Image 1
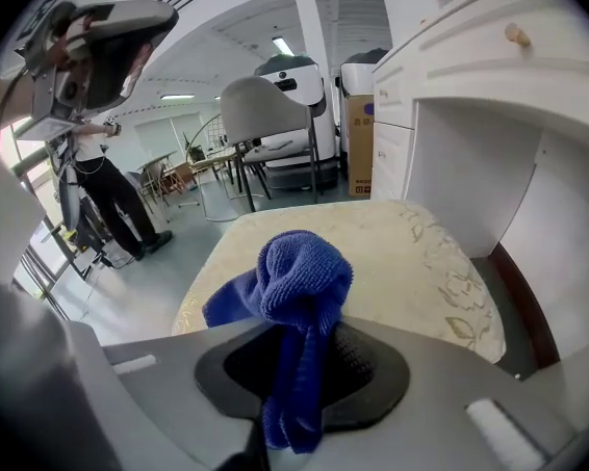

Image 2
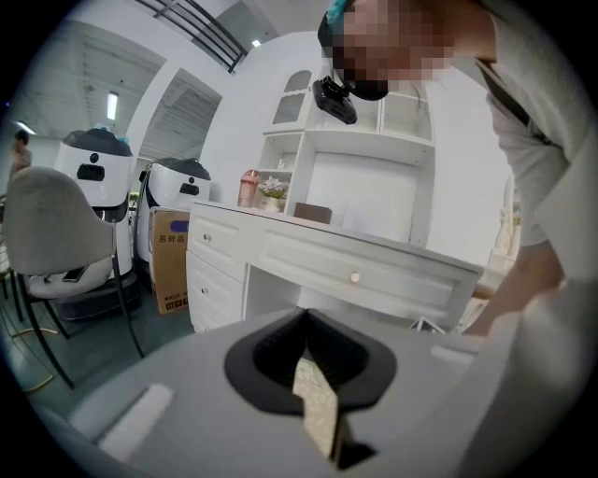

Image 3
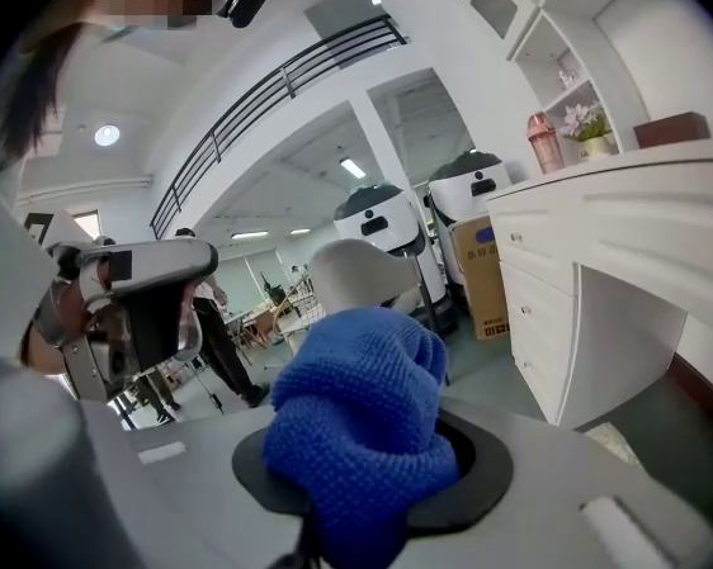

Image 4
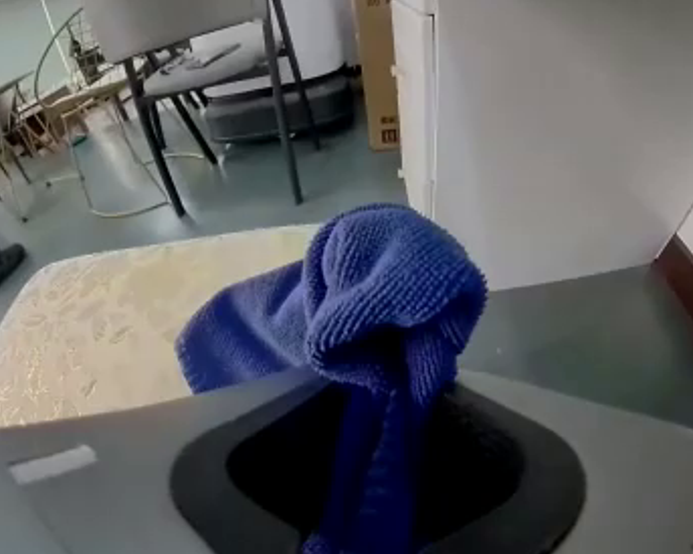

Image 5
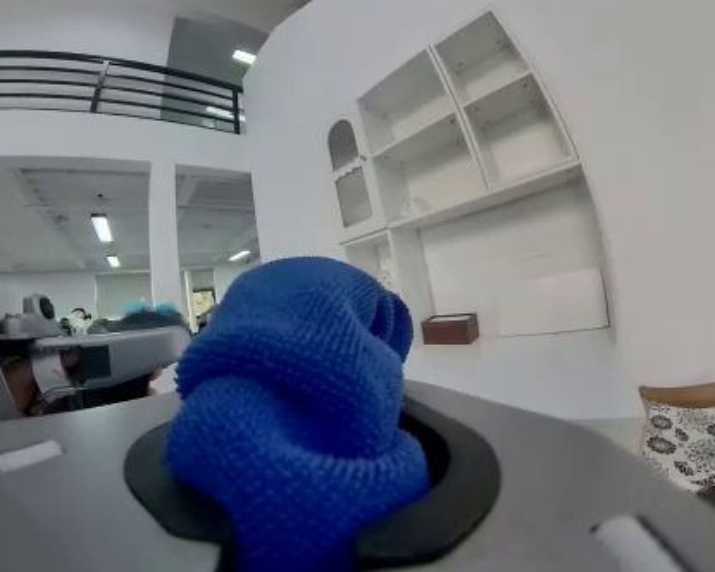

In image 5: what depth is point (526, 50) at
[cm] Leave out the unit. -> 58.1
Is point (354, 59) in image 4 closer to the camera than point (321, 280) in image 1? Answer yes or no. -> No.
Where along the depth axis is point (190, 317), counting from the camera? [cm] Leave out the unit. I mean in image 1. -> 13.7
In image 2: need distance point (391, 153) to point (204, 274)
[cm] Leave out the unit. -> 113.6
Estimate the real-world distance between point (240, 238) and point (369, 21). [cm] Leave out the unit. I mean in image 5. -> 424.4
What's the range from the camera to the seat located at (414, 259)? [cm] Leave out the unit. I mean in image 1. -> 13.3
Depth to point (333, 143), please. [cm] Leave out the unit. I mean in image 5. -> 116.3
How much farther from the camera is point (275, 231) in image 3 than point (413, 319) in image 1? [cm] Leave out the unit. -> 502.7
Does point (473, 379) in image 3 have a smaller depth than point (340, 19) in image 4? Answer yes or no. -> Yes.
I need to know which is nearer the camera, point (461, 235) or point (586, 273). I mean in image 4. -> point (461, 235)
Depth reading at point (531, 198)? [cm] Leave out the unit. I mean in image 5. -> 88.3
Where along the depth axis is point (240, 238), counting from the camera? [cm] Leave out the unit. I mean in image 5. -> 457.2
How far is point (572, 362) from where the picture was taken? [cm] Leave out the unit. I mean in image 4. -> 48.8
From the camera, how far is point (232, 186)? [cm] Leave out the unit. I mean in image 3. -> 245.5
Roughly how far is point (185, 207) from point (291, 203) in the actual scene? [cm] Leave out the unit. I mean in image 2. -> 88.3
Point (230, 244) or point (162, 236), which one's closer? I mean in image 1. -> point (230, 244)
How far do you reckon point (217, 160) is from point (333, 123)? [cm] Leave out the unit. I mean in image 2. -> 127.2
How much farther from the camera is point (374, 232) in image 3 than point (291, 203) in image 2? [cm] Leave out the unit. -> 38.5
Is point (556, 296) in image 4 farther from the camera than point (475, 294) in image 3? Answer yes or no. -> No.
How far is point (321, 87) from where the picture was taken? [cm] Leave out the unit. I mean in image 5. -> 148.7
